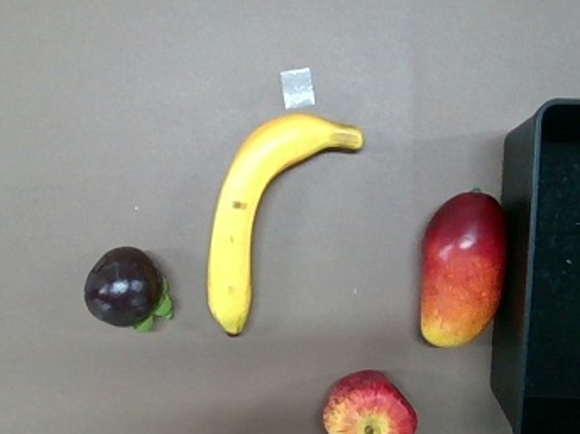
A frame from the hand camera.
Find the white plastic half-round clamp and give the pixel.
white plastic half-round clamp not found

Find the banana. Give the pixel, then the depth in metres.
240,203, 0.497 meters

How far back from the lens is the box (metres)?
approximately 0.465 meters

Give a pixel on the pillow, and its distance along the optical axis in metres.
pillow not found

